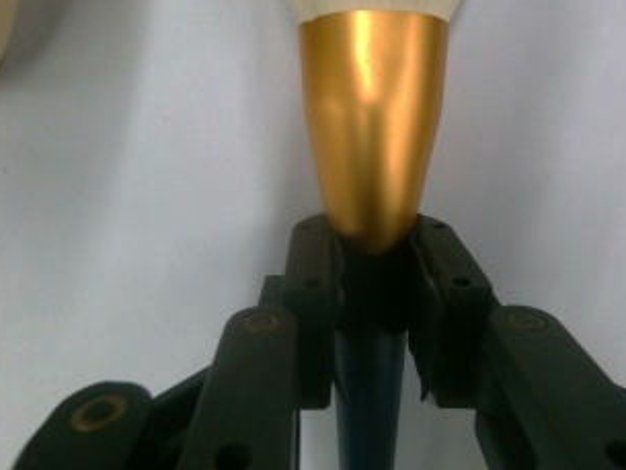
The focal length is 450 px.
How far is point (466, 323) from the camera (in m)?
0.068
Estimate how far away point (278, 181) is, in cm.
10.5
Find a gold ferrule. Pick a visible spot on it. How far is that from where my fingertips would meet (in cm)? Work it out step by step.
Where the fingertips would meet: at (364, 253), depth ~ 11.4 cm
Gold ferrule: at (372, 52), depth ~ 7.3 cm
Forward = object depth - fingertip depth = 7.3 - 11.4 = -4.1 cm
Right of the fingertips ~ -0.2 cm
Down from the fingertips ~ -3.6 cm
Straight-line distance = sqrt(forward**2 + right**2 + down**2) = sqrt((-4.1)**2 + (-0.2)**2 + (-3.6)**2) = 5.5 cm
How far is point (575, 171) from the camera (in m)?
0.110
